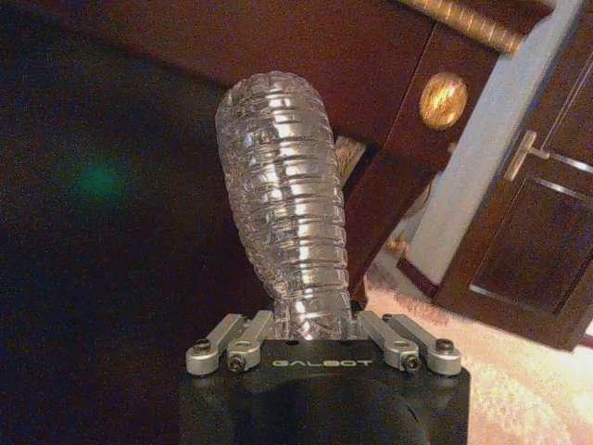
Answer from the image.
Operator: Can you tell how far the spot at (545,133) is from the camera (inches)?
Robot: Around 67.9 in.
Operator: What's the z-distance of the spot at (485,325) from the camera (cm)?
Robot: Around 198.8 cm.
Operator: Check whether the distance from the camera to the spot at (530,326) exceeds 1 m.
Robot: Yes.
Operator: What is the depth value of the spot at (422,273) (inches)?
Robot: Around 86.4 in.
